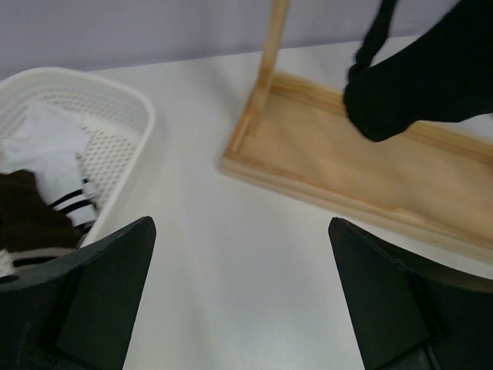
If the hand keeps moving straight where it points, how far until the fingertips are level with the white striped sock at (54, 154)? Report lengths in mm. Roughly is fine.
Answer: 251 mm
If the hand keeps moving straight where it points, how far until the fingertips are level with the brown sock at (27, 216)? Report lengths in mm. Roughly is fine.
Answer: 136 mm
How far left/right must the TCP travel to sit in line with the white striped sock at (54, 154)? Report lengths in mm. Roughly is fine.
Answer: left 297 mm
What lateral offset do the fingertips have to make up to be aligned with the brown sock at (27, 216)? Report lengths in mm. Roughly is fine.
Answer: left 283 mm
